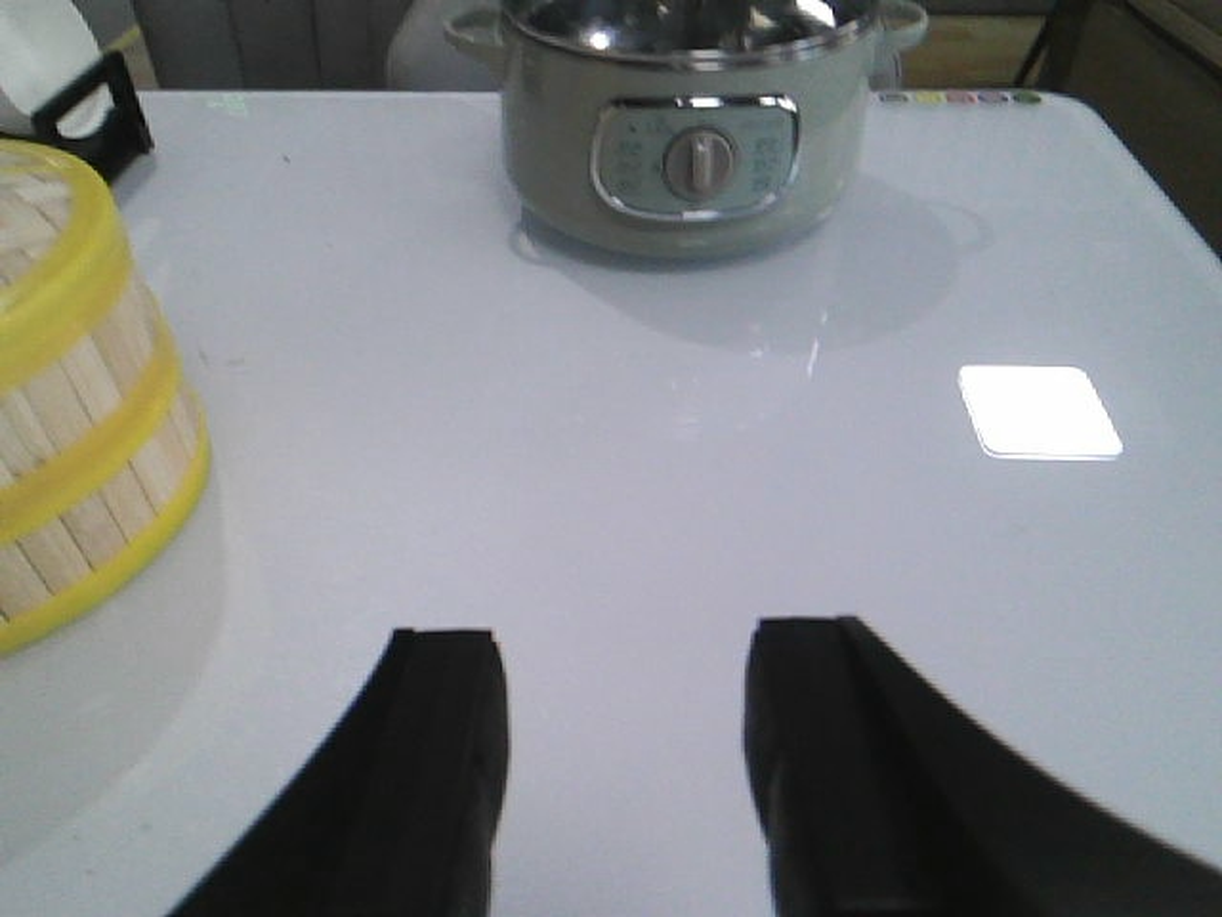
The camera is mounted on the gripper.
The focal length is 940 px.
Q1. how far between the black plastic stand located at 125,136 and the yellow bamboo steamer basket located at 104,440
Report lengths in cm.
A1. roughly 43.1 cm

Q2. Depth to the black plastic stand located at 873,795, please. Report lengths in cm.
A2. Close to 8.4 cm.

